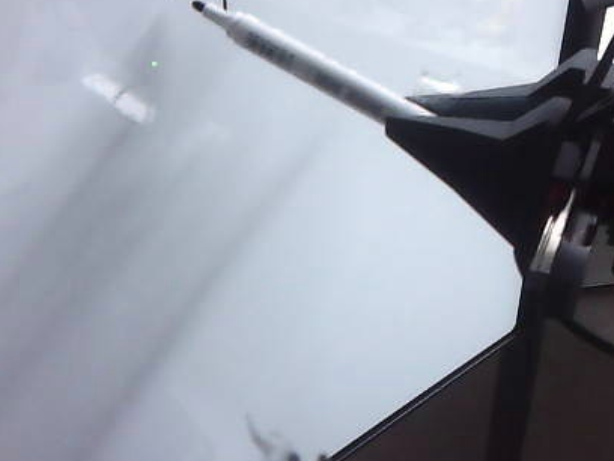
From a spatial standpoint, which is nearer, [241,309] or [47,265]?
[47,265]

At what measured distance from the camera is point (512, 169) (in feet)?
0.85

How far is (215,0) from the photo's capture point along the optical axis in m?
0.35

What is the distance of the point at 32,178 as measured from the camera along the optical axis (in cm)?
32.9

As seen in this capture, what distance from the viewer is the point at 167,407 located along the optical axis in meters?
0.45

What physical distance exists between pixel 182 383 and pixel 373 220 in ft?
0.56

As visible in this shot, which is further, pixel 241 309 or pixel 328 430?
pixel 328 430

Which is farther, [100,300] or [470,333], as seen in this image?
[470,333]

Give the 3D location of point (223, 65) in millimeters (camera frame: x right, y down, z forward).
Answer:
(-44, -87, 365)

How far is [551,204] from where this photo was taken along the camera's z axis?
0.788 feet

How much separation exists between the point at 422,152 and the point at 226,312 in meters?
0.20

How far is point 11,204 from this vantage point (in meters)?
0.33

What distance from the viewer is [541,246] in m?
0.22

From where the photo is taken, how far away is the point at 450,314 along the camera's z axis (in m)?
0.62

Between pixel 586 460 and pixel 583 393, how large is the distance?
17.4 cm

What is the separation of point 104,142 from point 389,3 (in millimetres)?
194

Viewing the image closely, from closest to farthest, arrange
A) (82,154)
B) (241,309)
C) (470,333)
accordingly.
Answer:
(82,154)
(241,309)
(470,333)

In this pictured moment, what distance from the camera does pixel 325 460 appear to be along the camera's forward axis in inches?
22.27

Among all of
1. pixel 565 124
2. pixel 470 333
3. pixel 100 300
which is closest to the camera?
pixel 565 124

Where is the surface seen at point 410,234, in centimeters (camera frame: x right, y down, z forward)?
(8.1, 0.3, 53.3)

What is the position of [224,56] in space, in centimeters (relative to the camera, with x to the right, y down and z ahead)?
(-4.3, -9.2, 36.3)

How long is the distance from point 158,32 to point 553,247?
216 millimetres

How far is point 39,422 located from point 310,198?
0.20 metres
